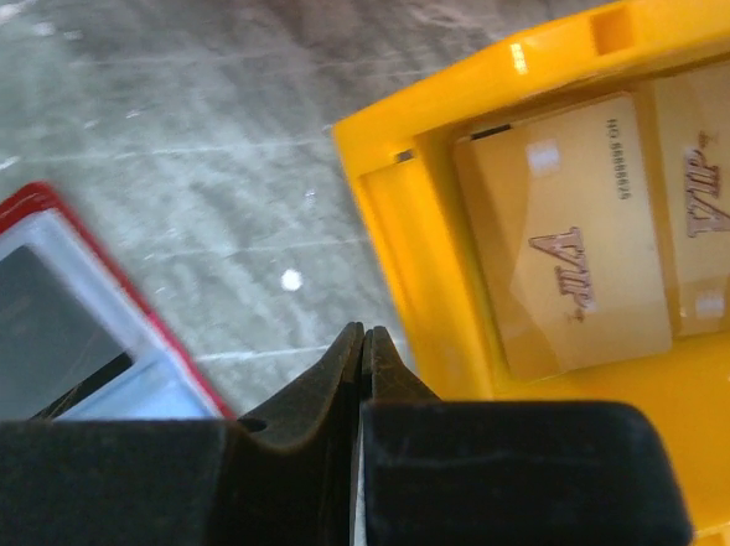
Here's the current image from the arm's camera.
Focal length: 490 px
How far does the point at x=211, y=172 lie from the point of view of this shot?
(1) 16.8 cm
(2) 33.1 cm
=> (1) 16.8 cm
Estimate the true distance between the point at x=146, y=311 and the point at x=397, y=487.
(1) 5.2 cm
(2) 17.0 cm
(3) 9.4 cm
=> (2) 17.0 cm
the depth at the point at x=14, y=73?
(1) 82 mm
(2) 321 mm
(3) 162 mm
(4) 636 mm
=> (3) 162 mm
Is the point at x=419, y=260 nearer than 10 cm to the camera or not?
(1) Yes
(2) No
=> (2) No
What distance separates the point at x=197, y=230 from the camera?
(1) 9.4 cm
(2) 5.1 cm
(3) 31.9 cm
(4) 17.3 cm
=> (4) 17.3 cm
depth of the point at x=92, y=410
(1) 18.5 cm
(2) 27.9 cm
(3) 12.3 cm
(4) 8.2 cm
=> (1) 18.5 cm
